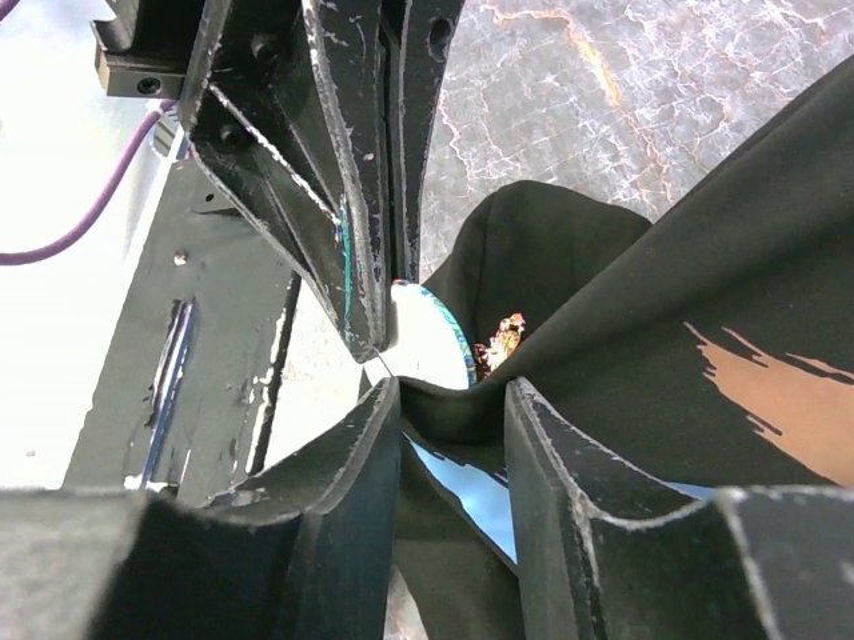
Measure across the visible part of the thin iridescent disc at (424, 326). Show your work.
Physical size ~ 2.3 cm
Edge pixels: (419, 378), (428, 291)
Apparent size = sqrt((428 - 419)**2 + (378 - 291)**2) = 87 px
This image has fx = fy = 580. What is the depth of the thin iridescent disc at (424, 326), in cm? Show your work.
Distance = focal length * physical size / apparent size = 580 * 2.3 / 87 = 15.3 cm
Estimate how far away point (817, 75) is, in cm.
25.7
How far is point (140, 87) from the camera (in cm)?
15.1
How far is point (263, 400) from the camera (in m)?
0.283
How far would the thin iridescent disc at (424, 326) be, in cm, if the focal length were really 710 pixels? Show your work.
Distance = focal length * physical size / apparent size = 710 * 2.3 / 87 = 18.8 cm
